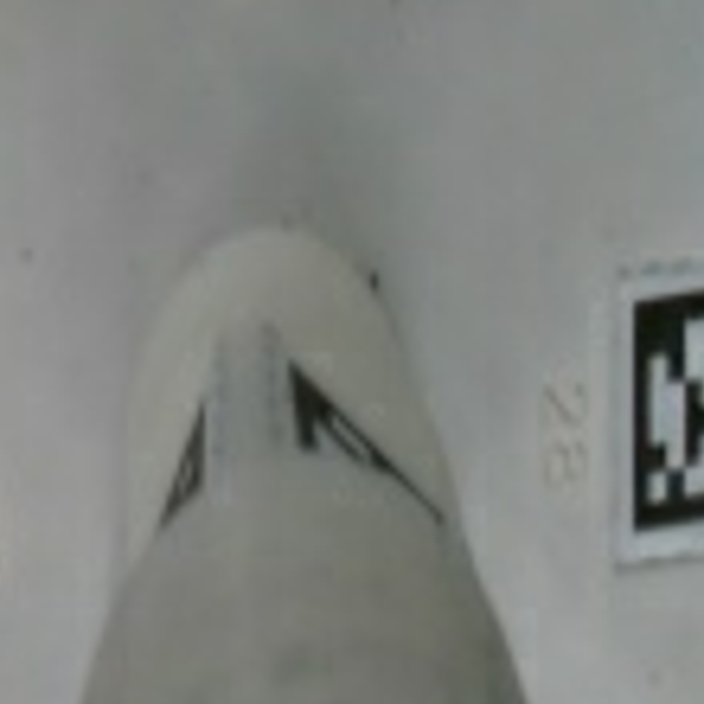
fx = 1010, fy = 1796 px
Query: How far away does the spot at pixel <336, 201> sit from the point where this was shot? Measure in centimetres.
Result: Somewhere near 14.0 centimetres.
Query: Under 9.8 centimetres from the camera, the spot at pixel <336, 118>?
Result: No.
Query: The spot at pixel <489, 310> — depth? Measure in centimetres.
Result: Around 14.6 centimetres.
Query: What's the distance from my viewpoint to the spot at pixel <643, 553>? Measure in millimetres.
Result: 155 millimetres from the camera.
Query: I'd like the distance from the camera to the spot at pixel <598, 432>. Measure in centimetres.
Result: About 15.1 centimetres.
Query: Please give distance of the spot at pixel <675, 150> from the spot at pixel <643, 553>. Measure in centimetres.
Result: ~3.4 centimetres
